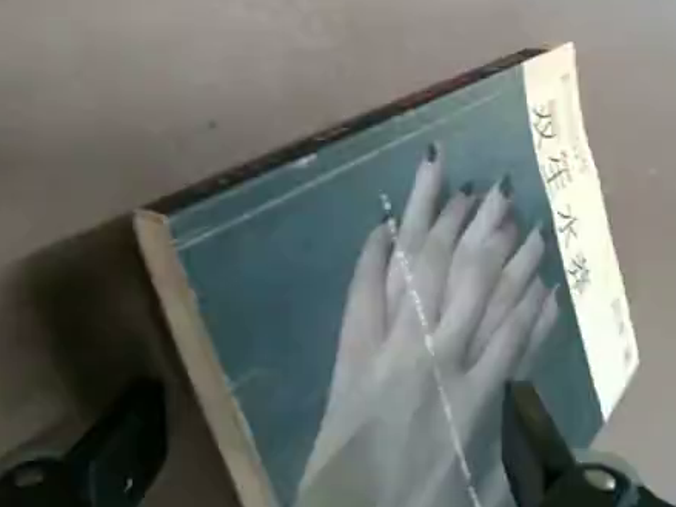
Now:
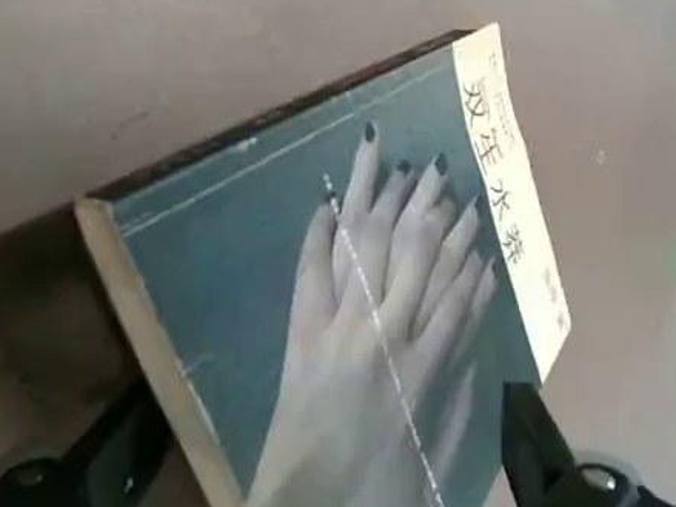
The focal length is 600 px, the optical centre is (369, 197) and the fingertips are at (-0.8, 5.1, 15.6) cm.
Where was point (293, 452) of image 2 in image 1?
[335, 471]
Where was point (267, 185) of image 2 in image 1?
[324, 203]
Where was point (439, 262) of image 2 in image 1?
[499, 289]
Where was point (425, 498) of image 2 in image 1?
out of view
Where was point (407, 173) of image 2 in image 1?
[469, 195]
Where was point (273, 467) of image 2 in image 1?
[314, 484]
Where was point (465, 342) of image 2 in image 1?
[523, 373]
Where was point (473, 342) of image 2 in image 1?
[531, 373]
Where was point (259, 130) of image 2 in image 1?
[319, 146]
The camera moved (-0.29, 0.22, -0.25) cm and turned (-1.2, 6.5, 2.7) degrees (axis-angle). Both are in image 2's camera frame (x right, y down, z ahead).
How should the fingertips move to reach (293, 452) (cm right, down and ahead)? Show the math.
Same point in image 1: (335, 471)
Lens distortion: small
With the camera's turn undone = (335, 471) rotated by (1.2, -6.5, -2.7) degrees = (279, 462)
Shift in x = 279 - 293 = -14 px
Pixels from centre = 279 - 369 = -90 px
Depth = (focal length * move right - pixels from centre * move ahead) / shift = (600 * (-0.29) - (-90) * (-0.25)) / (-14) = (-174 - 22.5) / (-14) = -196.5 / (-14) = 14.0 cm
Right of the camera = (x - centre x) * depth / focal length = (293 - 369) * 14.0 / 600 = -1.8 cm
Down from the camera = (y - centre y) * depth / focal length = (452 - 197) * 14.0 / 600 = 6.0 cm
Offset = (right, down, depth) - fingertips = (-1.8, 6.0, 14.0) - (-0.8, 5.1, 15.6) = (-1.0, 0.9, -1.6) cm
Is that point where the fingertips would close? yes
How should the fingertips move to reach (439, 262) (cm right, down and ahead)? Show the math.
Same point in image 1: (499, 289)
Lens distortion: small
With the camera's turn undone = (499, 289) rotated by (1.2, -6.5, -2.7) degrees = (433, 270)
Shift in y = 270 - 262 = 8 px, too small to triangulate
Estimated depth: about 21.9 cm
Right of the camera = (x - centre x) * depth / focal length = (439 - 369) * 21.9 / 600 = 2.6 cm
Down from the camera = (y - centre y) * depth / focal length = (262 - 197) * 21.9 / 600 = 2.4 cm
Offset = (right, down, depth) - fingertips = (2.6, 2.4, 21.9) - (-0.8, 5.1, 15.6) = (3.4, -2.7, 6.3) cm
Is that point where the fingertips would close? no
